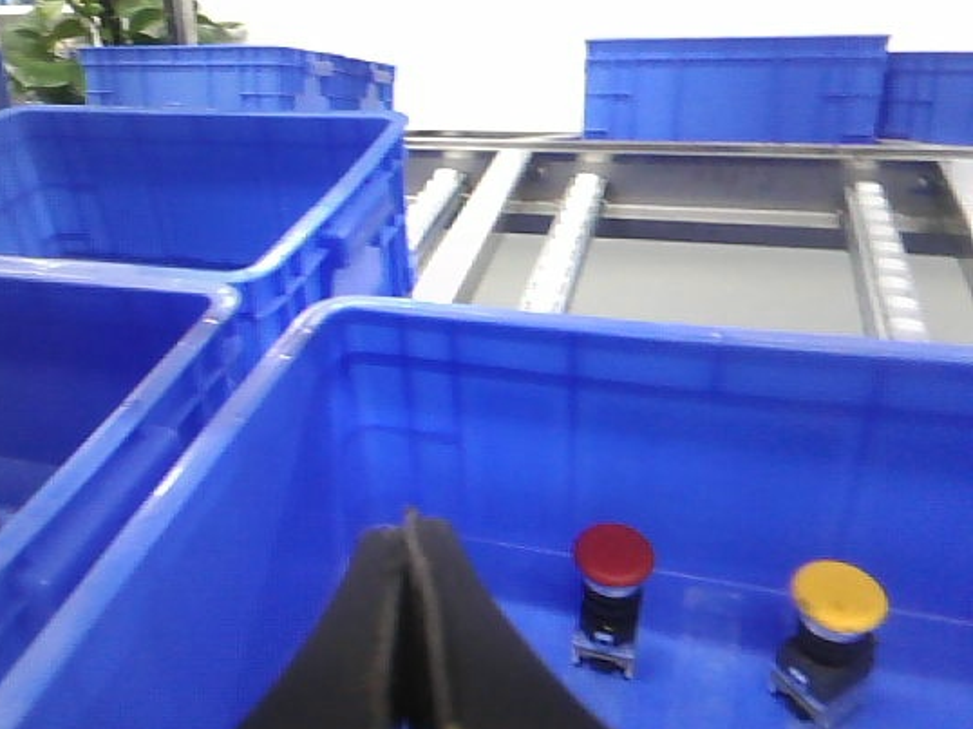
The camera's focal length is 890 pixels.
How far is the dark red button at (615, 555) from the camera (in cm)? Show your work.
Real size ≈ 3.8 cm
Endpoints: (574, 555), (653, 555)
Apparent size = 653 − 574 = 79 px
Distance = focal length × real size / apparent size = 890 × 3.8 / 79 = 42.8 cm
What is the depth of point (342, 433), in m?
0.519
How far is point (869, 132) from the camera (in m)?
1.330
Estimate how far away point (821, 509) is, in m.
0.460
